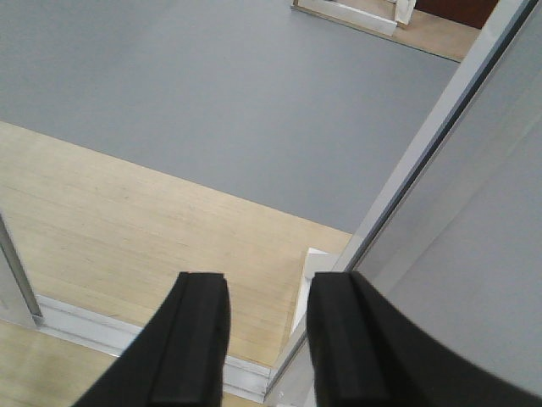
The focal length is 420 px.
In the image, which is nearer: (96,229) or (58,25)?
(96,229)

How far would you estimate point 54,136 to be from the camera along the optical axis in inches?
56.35

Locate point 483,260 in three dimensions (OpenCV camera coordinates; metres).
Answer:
(0.217, 0.072, 0.435)

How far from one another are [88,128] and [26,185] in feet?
1.008

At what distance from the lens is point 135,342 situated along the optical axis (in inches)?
3.54

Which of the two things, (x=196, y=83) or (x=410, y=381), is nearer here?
(x=410, y=381)

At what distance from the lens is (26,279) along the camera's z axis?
2.835 feet

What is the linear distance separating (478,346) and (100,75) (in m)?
1.682

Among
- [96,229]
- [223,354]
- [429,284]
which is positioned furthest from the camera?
[96,229]

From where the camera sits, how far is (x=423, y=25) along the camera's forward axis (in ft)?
8.662

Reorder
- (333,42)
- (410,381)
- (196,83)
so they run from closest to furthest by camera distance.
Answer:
(410,381), (196,83), (333,42)

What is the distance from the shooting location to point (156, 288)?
1.130 meters

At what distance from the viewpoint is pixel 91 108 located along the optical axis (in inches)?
61.40

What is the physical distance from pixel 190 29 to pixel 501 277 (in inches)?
79.00

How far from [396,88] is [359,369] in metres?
2.188

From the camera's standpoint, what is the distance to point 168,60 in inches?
73.53

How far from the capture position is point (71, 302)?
1.062 metres

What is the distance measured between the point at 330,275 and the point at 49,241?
1.226m

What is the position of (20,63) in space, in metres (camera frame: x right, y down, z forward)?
(-0.968, -0.495, 1.649)

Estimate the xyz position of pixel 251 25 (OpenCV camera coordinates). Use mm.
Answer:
(-99, -868, 2229)

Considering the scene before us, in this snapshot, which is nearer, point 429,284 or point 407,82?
point 429,284

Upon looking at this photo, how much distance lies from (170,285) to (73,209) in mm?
383

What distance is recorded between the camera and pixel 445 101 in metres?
0.425
